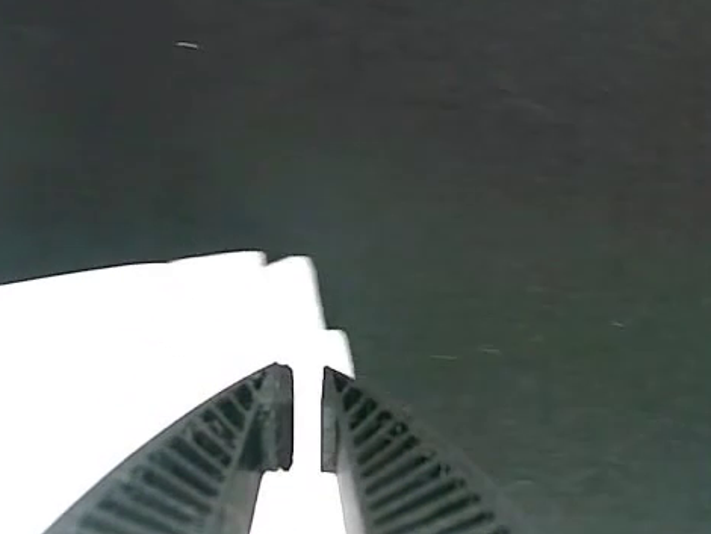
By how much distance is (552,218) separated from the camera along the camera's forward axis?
7.55 inches

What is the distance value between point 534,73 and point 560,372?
0.276 feet

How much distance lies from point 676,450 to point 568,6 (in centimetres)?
12.5

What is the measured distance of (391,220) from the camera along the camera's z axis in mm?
191

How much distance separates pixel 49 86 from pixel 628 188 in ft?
0.547

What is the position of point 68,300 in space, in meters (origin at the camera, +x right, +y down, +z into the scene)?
(-0.078, 0.009, 0.183)

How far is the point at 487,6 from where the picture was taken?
204mm

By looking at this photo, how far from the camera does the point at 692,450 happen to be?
0.591 feet

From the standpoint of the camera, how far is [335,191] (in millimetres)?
192

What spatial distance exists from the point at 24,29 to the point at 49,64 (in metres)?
0.014

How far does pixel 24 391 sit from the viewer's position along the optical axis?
0.177 meters

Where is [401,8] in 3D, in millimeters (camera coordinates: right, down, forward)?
(13, -76, 203)

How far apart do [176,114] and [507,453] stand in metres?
0.130

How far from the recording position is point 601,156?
7.70 inches

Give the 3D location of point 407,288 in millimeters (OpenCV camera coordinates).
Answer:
(14, 6, 187)

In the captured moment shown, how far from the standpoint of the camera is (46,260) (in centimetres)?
18.6

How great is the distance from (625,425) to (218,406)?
0.374 ft

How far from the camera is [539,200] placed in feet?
0.632
